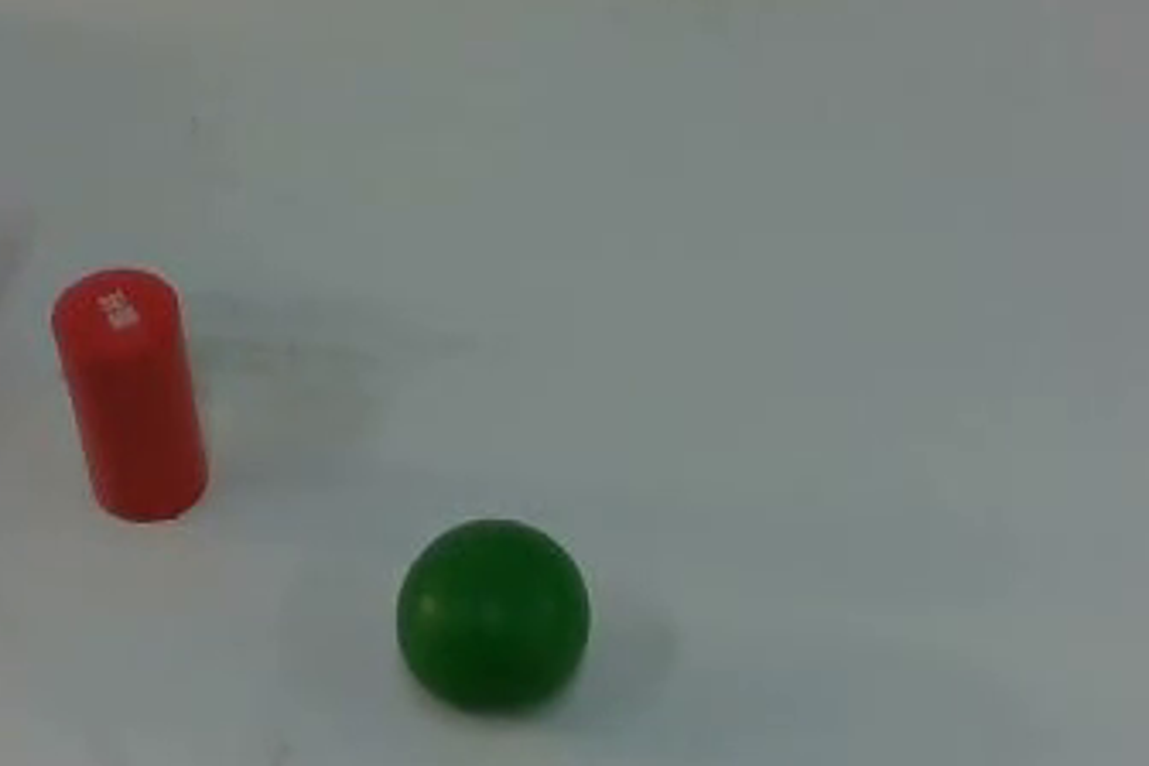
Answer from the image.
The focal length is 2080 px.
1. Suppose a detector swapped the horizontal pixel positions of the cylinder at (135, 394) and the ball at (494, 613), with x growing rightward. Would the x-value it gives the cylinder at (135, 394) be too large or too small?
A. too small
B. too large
B.
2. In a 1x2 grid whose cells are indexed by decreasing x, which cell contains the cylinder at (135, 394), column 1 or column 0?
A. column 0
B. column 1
B.
